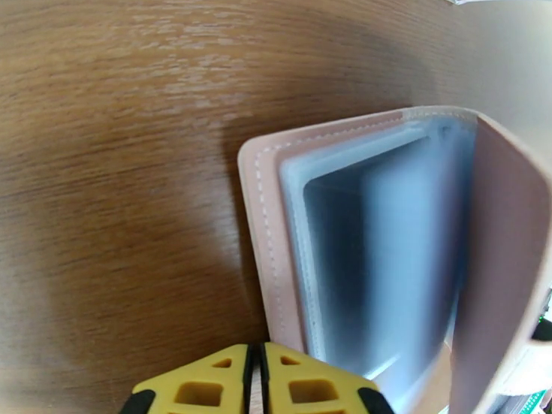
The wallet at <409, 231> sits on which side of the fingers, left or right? right
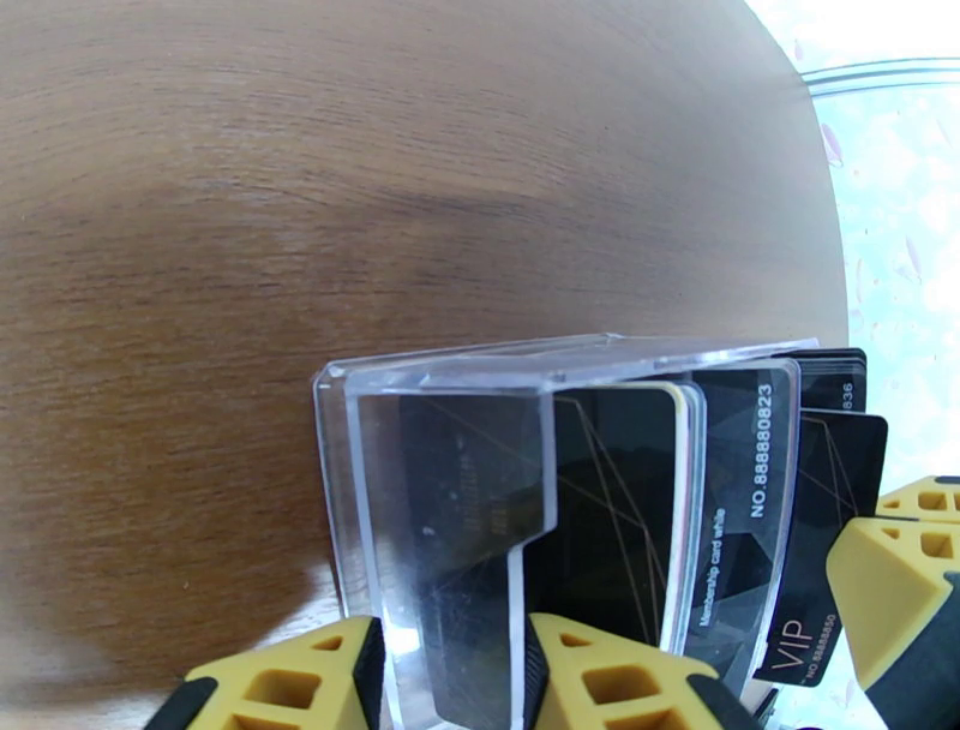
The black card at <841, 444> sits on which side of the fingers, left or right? right
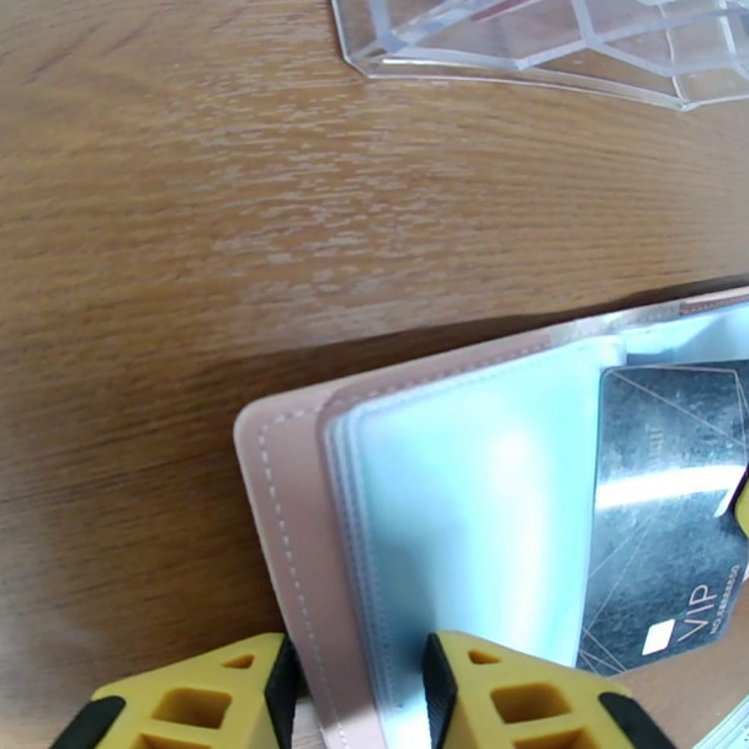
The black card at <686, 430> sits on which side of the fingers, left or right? right
